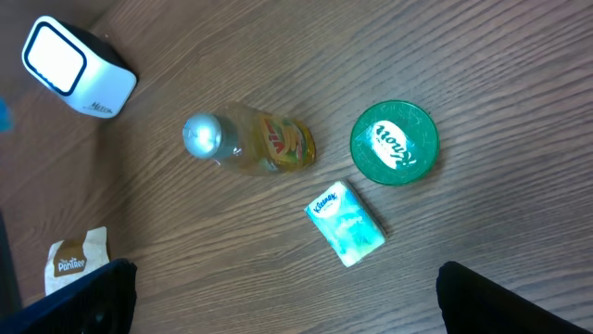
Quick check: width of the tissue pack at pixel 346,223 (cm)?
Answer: ~5.1cm
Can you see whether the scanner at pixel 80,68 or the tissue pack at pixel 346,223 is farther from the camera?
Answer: the scanner
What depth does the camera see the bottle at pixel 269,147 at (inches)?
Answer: ~9.6in
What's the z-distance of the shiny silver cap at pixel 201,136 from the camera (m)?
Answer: ~0.197m
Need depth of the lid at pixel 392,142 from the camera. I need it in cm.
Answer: ~22.3cm
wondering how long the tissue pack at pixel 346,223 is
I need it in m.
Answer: ~0.073m
